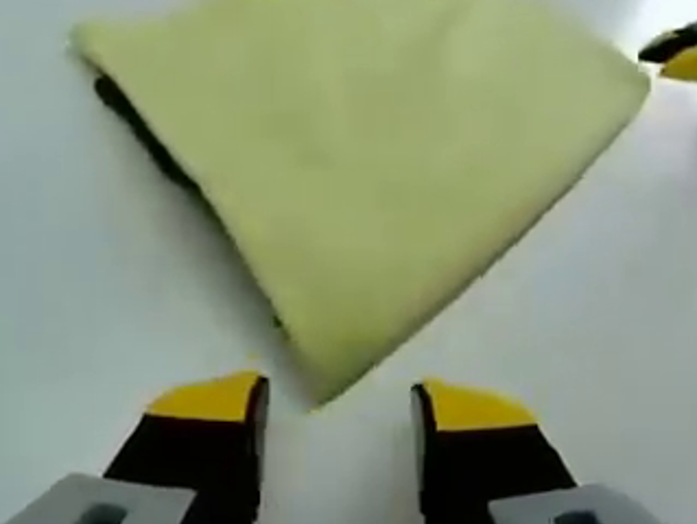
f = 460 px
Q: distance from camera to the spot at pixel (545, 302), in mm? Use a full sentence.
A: Looking through the camera, the spot at pixel (545, 302) is about 173 mm away.
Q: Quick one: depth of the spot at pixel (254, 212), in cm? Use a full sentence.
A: From the viewpoint of this photo, the spot at pixel (254, 212) is 15.7 cm away.
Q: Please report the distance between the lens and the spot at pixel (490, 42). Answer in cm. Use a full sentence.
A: The spot at pixel (490, 42) is at a depth of 28.3 cm.
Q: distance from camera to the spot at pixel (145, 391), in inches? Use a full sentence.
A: The distance from the camera to the spot at pixel (145, 391) is 4.8 in.
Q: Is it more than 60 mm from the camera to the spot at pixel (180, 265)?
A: yes
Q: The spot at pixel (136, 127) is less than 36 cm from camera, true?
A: yes
